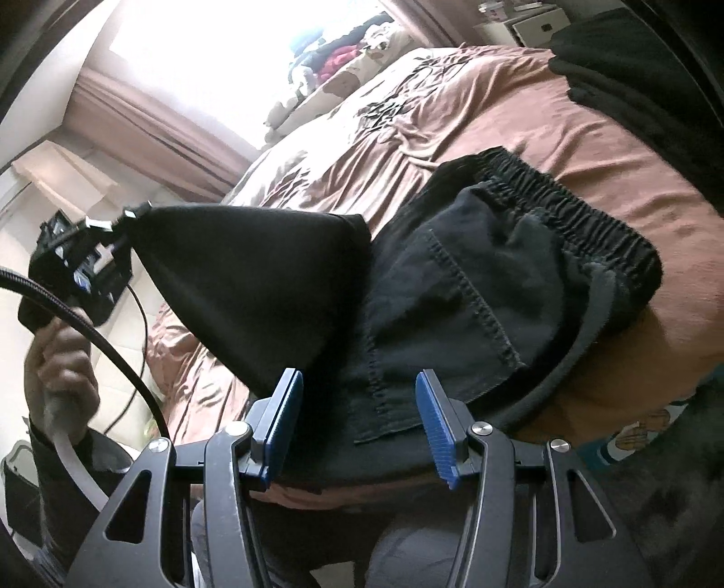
Operator: Taking the spot at column 455, row 361 as the closer one, how much farther is the spot at column 473, row 263?
Robot: About 2.6 centimetres.
Operator: is the camera less than 90 centimetres away from the spot at column 260, row 149
(Y/N)
Robot: N.
Operator: Is the spot at column 454, row 475 or is the spot at column 451, row 256 the farther one from the camera?
Robot: The spot at column 451, row 256.
